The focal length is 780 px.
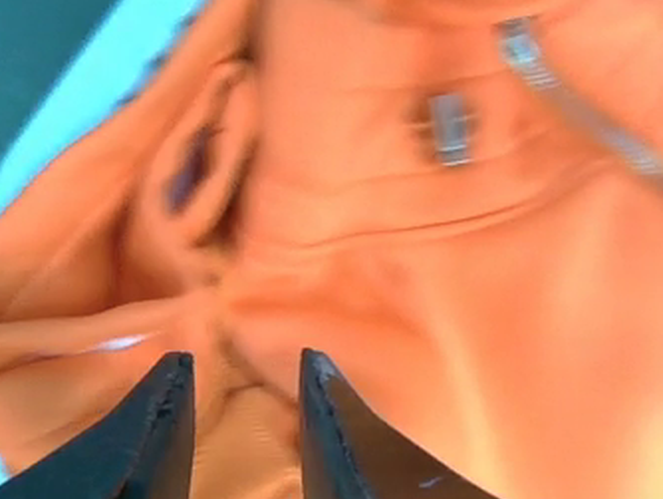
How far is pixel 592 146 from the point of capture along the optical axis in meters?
0.259

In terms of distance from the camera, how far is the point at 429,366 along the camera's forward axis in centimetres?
23.8

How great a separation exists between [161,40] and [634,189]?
15.6 cm

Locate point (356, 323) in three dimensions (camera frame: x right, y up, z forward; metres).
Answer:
(0.007, -0.022, 0.230)

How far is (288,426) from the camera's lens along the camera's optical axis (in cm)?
21.1

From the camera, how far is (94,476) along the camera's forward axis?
84mm

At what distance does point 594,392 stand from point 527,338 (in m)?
0.025

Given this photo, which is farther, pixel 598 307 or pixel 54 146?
pixel 598 307

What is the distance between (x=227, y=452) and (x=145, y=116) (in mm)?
92

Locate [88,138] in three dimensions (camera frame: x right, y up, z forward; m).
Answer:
(-0.057, 0.026, 0.176)

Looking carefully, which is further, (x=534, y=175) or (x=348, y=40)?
(x=534, y=175)

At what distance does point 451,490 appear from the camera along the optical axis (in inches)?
3.31

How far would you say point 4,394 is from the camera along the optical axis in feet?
0.557

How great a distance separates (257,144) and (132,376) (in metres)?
0.067

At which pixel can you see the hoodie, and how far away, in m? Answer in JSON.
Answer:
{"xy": [527, 311], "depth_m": 0.248}

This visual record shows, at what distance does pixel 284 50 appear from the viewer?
0.631 feet

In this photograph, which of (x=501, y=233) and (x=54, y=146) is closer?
(x=54, y=146)

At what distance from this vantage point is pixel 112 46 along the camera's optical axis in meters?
0.182
